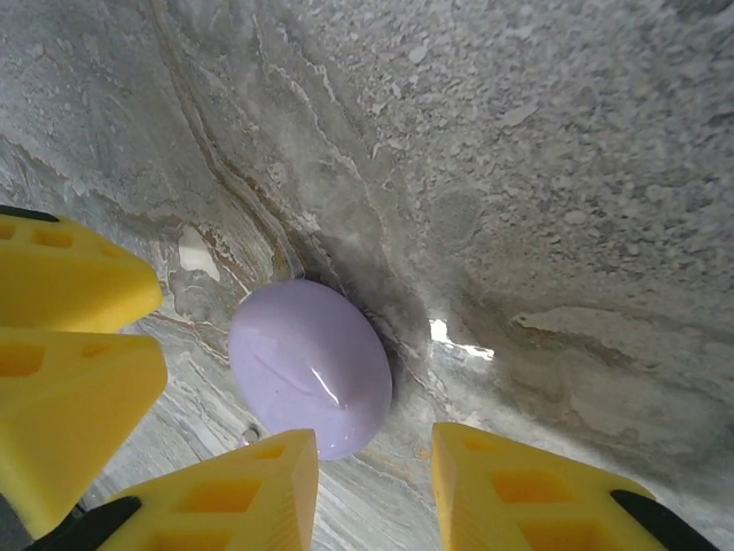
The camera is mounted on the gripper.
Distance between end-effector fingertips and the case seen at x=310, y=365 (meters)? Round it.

0.02 m, roughly.

